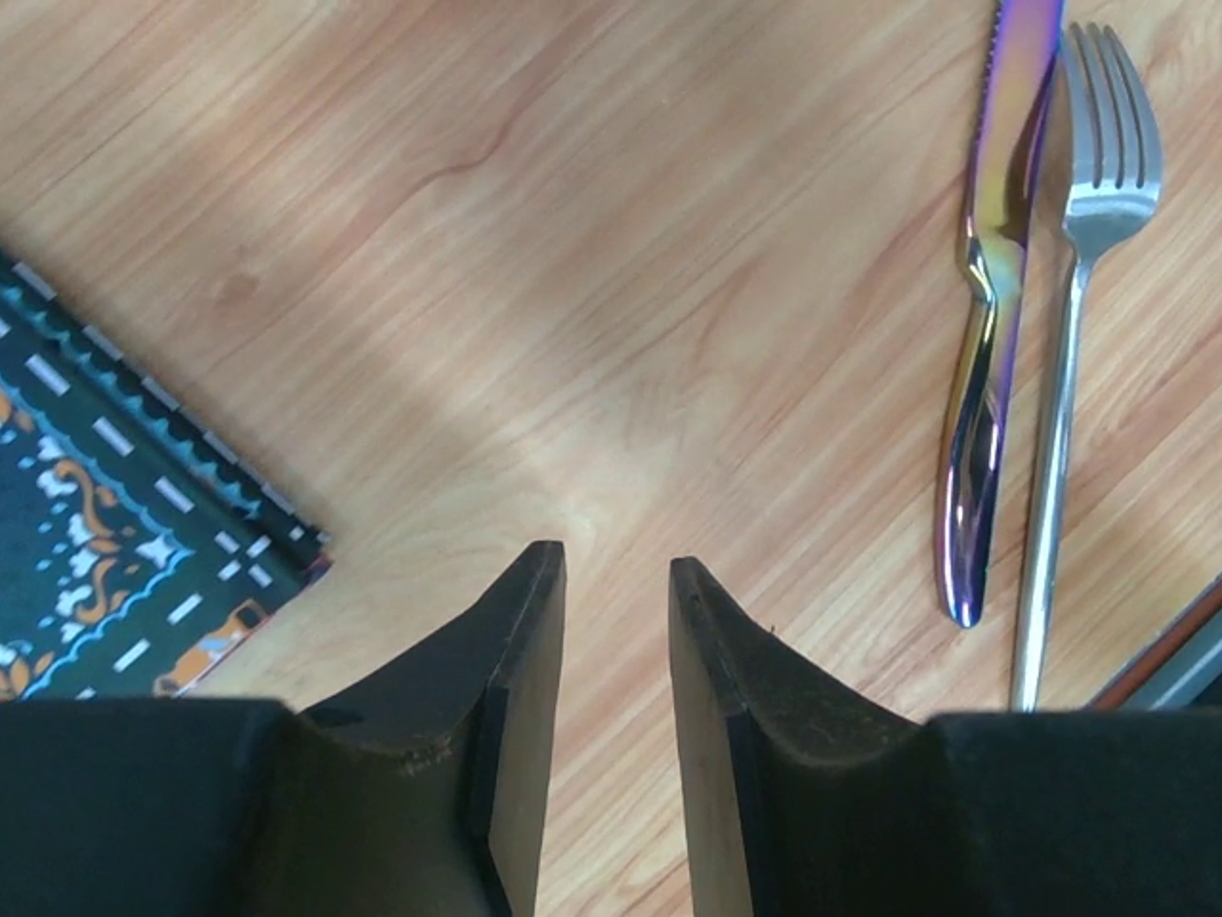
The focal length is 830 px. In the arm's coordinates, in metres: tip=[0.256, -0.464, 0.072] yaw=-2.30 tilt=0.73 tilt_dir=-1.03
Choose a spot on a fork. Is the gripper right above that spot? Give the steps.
Fork: pixel (1116, 182)
Where the gripper would land: (555, 501)
Error right in the image ≈ 0.138 m
Error up in the image ≈ 0.080 m
Image right, in the arm's axes = (cos(yaw), sin(yaw)) = (cos(-2.30), sin(-2.30)) = (-0.666, -0.746)
Image up, in the arm's axes = (-sin(yaw), cos(yaw)) = (0.746, -0.666)
Move = error right · image right + error up · image up = 0.138 · (-0.666, -0.746) + 0.080 · (0.746, -0.666) = (-0.032, -0.156) m
Target = tip + move = (0.256, -0.464) + (-0.032, -0.156) = (0.224, -0.620) m
Length of the move = √((-0.032)² + (-0.156)²) = 0.159 m
Lined up (within 0.02 m)? 0.159 ≥ 0.02, so no
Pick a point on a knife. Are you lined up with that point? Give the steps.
Knife: pixel (1003, 163)
Where the gripper would land: (555, 501)
Error right in the image ≈ 0.116 m
Error up in the image ≈ 0.086 m
Image right, in the arm's axes = (cos(yaw), sin(yaw)) = (cos(-2.30), sin(-2.30)) = (-0.666, -0.746)
Image up, in the arm's axes = (-sin(yaw), cos(yaw)) = (0.746, -0.666)
Move = error right · image right + error up · image up = 0.116 · (-0.666, -0.746) + 0.086 · (0.746, -0.666) = (-0.013, -0.144) m
Target = tip + move = (0.256, -0.464) + (-0.013, -0.144) = (0.243, -0.608) m
Length of the move = √((-0.013)² + (-0.144)²) = 0.145 m
Lined up (within 0.02 m)? 0.145 ≥ 0.02, so no
